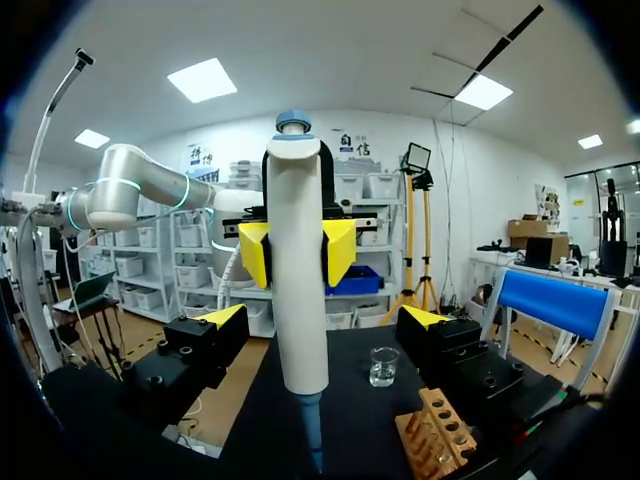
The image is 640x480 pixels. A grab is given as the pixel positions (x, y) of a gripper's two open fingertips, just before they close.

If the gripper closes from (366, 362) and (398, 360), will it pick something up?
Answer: Yes

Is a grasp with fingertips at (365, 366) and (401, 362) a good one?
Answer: Yes

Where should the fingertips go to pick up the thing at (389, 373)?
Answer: [[365, 363], [401, 365]]

